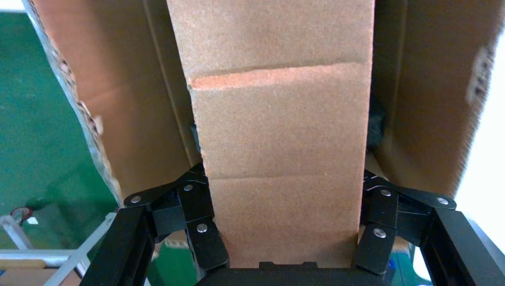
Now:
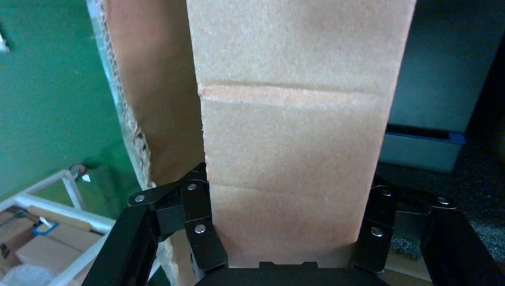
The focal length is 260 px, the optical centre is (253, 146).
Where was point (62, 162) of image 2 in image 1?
[1, 209]
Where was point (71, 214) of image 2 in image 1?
[19, 256]
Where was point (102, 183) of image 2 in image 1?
[52, 221]
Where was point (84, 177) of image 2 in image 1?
[29, 220]
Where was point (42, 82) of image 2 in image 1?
out of view
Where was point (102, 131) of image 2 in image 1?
[43, 166]
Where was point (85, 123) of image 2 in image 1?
[23, 162]
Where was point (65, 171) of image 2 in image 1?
[5, 217]
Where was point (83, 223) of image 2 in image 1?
[35, 261]
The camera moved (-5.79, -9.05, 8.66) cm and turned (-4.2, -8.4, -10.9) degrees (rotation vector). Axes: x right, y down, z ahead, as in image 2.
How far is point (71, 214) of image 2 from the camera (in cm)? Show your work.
Match in image 1: (19, 256)
Lens distortion: small
Corrected for the turn = (19, 256) rotated by (4.2, 8.4, 10.9) degrees = (72, 187)
Disparity in y = 187 - 214 = -27 px
Pixels from centre = 187 - 146 = 41 px
Depth = (focal length * move down - pixels from centre * move ahead) / disparity = (260 * (-9.05) - 41 * 8.66) / (-27) = (-2353 - 355.06) / (-27) = -2708.06 / (-27) = 100.3 cm
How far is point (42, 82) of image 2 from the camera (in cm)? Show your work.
Match in image 1: out of view, so can't triangulate
Depth by eye ≈ 115.2 cm
